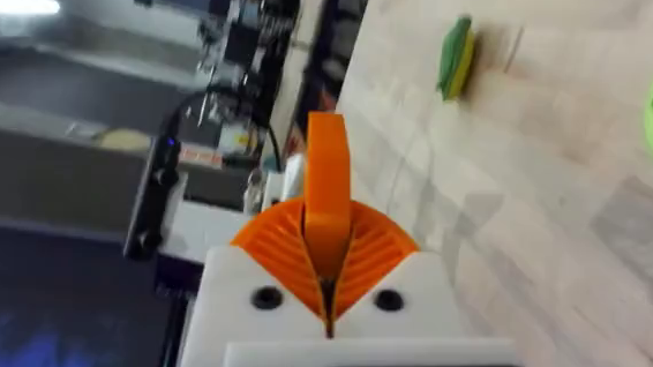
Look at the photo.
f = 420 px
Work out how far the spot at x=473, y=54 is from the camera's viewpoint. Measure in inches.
18.3 in
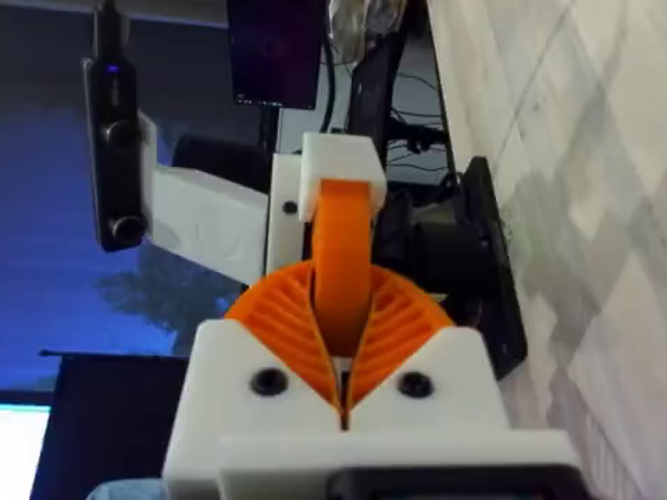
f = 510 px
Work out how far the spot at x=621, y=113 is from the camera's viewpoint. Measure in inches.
11.5 in
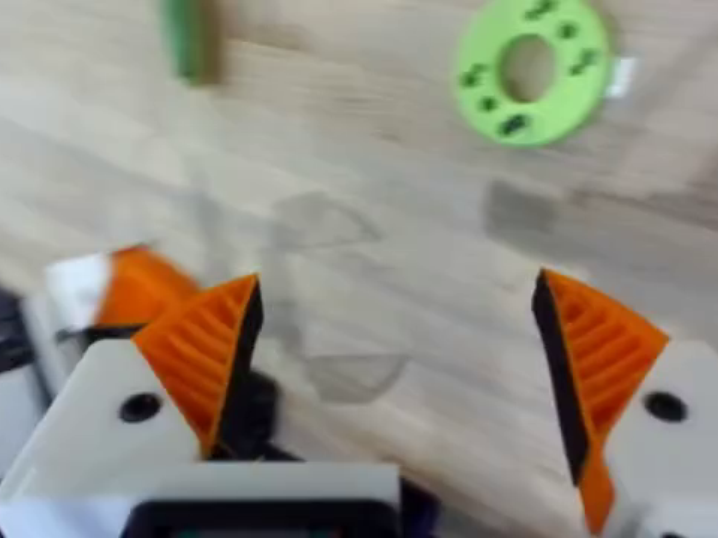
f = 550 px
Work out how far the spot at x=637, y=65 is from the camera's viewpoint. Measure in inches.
11.5 in
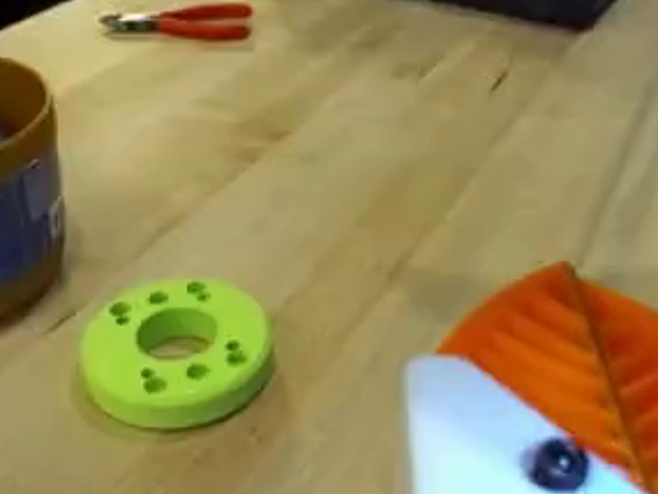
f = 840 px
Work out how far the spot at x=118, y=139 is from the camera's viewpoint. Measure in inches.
23.5 in
